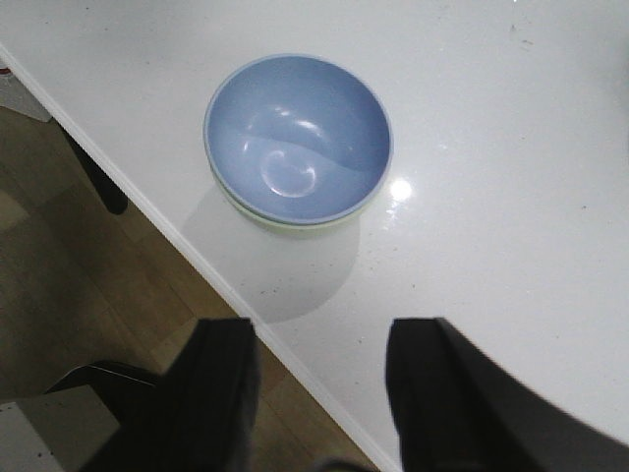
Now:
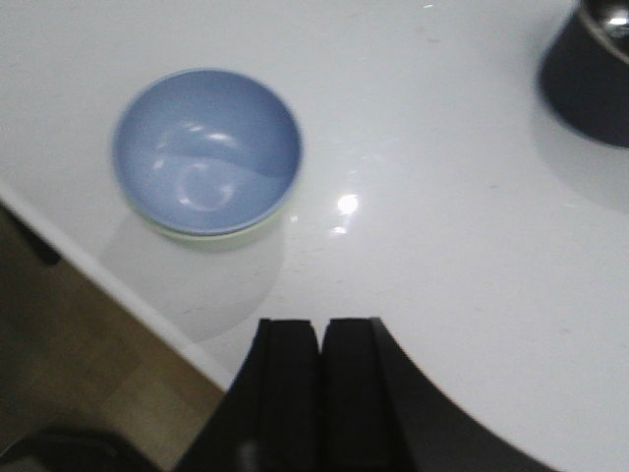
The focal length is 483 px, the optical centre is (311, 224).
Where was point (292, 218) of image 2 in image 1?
[369, 213]
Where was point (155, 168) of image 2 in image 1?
[243, 148]
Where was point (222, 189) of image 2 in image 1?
[305, 177]
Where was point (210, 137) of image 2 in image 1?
[298, 123]
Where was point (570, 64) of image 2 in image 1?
out of view
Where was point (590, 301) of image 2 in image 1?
out of view
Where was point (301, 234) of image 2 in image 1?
[376, 229]
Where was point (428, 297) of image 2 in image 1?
[499, 309]
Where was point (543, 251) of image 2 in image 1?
out of view
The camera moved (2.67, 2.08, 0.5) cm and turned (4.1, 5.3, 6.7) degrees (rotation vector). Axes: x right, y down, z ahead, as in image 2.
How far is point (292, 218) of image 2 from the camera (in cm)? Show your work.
Match in image 1: (369, 213)
Lens distortion: small
Without the rotation = (369, 213) rotated by (-4.1, -5.3, -6.7) degrees = (324, 243)
Parallax in x = 324 − 292 = 32 px
Pixels from centre = 324 − 311 = 13 px
Depth = (focal length × move right − pixels from centre × move ahead) / parallax = (483 × 2.67 − 13 × 0.5) / 32 = (1289.61 − 6.5) / 32 = 1283.11 / 32 = 40.1 cm
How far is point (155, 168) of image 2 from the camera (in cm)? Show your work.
Match in image 1: (243, 148)
Lens distortion: small
Without the rotation = (243, 148) rotated by (-4.1, -5.3, -6.7) degrees = (191, 193)
Parallax in x = 191 − 155 = 36 px
Pixels from centre = 191 − 311 = -120 px
Depth = (focal length × move right − pixels from centre × move ahead) / parallax = (483 × 2.67 − (-120) × 0.5) / 36 = (1289.61 − (-60)) / 36 = 1349.61 / 36 = 37.5 cm
